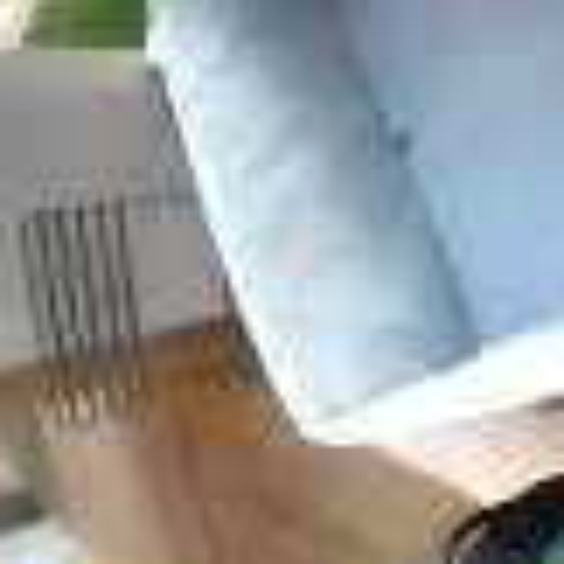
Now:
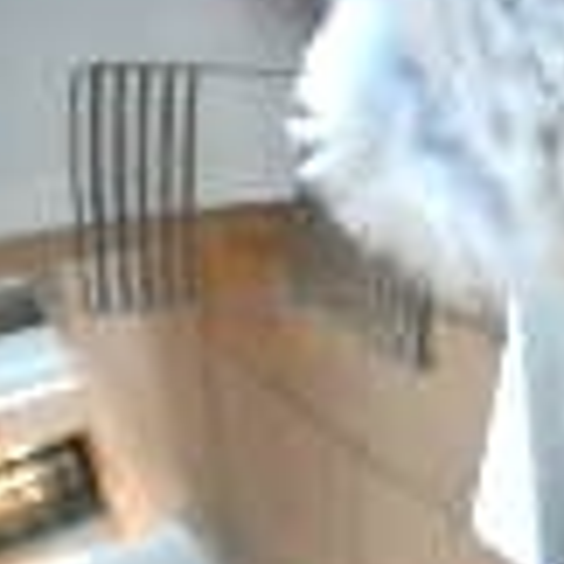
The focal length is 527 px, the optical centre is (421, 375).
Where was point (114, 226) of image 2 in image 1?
[78, 359]
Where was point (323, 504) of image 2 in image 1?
out of view
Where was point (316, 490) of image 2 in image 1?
out of view
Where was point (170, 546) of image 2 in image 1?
out of view
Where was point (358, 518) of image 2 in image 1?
out of view
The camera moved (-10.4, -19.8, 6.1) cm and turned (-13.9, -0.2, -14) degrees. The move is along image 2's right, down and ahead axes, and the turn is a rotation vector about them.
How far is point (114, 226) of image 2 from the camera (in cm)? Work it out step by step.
In image 1: (78, 359)
Lens distortion: too large to triangulate
Depth by eye ≈ 98.2 cm
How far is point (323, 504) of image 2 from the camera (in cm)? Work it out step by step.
In image 1: out of view, so can't triangulate
Depth by eye ≈ 217.6 cm
